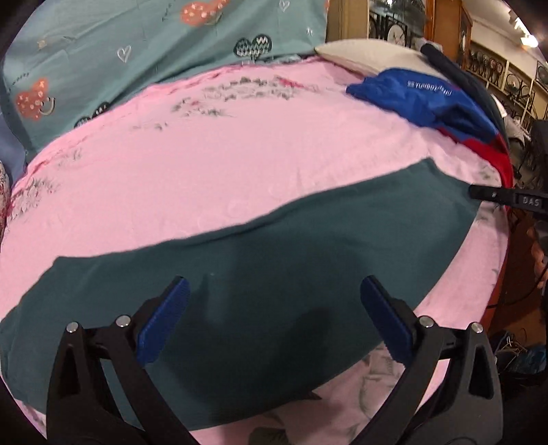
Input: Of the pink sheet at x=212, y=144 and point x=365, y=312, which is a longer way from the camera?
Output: The pink sheet at x=212, y=144.
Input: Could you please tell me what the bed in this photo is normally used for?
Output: It is normally used for sleeping or resting on.
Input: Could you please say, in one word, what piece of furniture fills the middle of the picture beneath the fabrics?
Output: Bed
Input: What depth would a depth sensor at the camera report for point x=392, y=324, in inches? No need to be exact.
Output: Around 3 inches.
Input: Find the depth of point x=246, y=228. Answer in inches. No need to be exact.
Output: Around 7 inches.
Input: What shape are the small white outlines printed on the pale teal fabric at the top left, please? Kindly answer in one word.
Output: Heart
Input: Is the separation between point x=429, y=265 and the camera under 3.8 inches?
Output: No.
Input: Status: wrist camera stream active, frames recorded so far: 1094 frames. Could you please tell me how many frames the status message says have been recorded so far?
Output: 1094 frames
